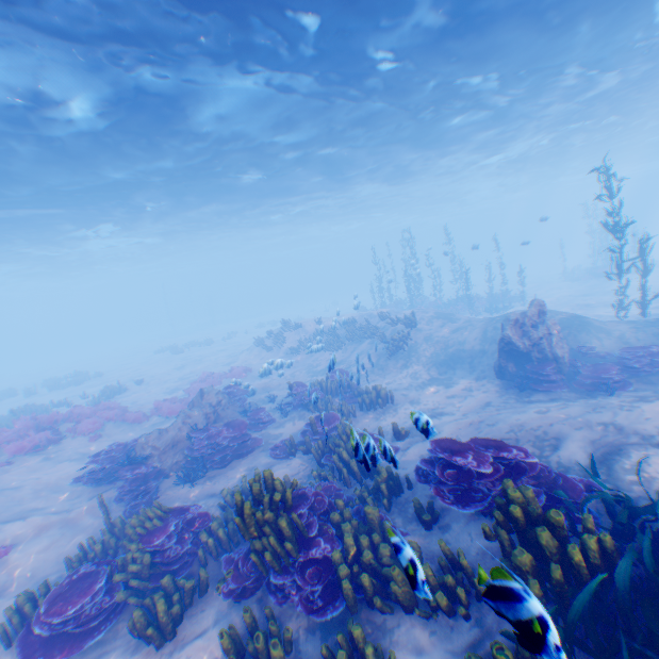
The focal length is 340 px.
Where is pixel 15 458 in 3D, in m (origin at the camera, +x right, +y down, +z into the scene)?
(-11.44, 4.70, 12.40)

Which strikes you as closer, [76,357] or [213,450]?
[213,450]

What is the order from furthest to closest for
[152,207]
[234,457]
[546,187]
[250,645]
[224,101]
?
[546,187], [152,207], [224,101], [234,457], [250,645]

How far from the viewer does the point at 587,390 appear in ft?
36.1

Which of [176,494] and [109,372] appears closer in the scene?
[176,494]

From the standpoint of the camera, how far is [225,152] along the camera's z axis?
18.6 m

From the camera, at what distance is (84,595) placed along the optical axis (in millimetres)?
5964

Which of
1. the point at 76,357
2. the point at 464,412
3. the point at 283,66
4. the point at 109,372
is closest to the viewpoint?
the point at 464,412

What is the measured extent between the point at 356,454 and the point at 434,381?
11.1 metres

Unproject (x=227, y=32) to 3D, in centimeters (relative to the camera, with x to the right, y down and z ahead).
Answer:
(-301, -875, 1012)

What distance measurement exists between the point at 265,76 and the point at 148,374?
23.0 metres

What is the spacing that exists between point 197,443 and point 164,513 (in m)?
3.54

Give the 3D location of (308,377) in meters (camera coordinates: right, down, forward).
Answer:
(-1.16, 2.64, 18.64)

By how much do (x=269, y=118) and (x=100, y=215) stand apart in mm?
17550

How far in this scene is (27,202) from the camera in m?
20.4

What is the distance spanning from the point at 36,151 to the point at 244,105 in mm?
9239

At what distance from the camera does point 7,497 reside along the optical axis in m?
10.3

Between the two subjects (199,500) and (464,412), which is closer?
(199,500)

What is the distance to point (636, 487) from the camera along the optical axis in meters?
5.00

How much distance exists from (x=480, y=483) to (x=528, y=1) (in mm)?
15051

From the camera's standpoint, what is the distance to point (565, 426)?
697 cm

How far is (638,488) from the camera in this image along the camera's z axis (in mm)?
4976

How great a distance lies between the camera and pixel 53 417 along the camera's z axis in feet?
48.3
